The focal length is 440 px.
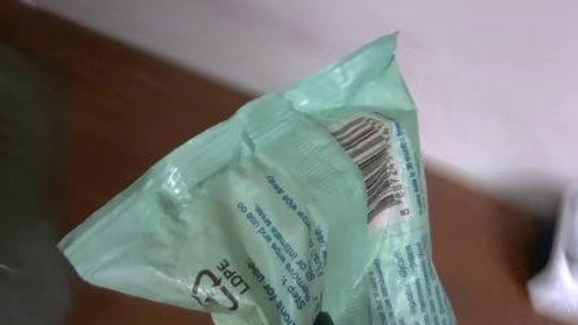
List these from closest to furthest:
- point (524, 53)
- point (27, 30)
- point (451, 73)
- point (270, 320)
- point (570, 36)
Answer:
point (270, 320) < point (570, 36) < point (524, 53) < point (451, 73) < point (27, 30)

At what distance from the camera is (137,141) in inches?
21.47

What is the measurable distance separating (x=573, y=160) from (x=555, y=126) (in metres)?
0.065

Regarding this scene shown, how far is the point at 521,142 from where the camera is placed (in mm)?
538

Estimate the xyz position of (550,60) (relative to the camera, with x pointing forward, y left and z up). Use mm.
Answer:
(441, -263, 102)

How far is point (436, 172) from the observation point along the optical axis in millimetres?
598

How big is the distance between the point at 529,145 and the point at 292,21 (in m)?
0.325

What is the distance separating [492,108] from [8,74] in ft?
1.900

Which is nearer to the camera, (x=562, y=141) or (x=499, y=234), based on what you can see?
(x=562, y=141)

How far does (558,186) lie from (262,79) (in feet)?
1.376

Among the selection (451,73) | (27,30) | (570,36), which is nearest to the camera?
(570,36)

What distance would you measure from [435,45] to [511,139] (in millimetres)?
165

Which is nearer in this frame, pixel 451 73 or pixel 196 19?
pixel 451 73

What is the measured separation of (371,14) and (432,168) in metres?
0.234

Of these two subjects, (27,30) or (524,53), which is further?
(27,30)

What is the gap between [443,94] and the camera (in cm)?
52.3

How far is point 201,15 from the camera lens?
0.554 metres

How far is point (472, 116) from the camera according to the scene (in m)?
0.532

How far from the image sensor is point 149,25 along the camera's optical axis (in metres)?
0.596

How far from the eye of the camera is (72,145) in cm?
52.7

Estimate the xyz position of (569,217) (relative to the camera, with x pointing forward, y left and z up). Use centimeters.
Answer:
(49.9, -32.4, -6.4)

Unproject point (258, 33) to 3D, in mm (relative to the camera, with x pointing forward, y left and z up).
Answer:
(547, 37, 156)

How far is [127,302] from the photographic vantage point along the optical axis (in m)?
0.446
